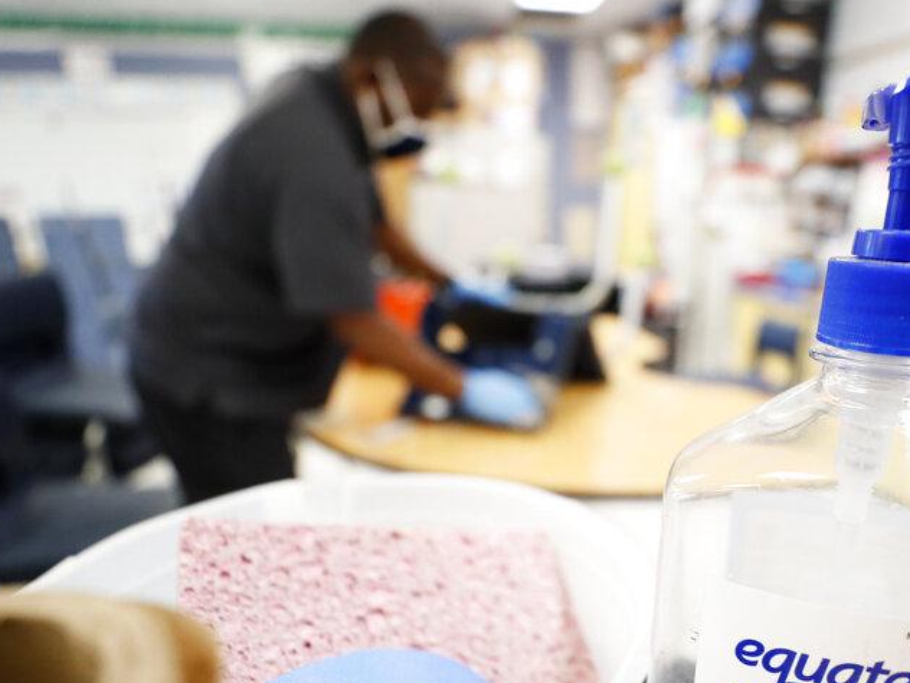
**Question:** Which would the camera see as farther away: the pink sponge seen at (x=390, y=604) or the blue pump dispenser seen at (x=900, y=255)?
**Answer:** I think the pink sponge.

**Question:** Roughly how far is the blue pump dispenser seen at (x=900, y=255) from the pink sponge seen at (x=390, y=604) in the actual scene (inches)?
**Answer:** About 8.4 inches, straight-line.

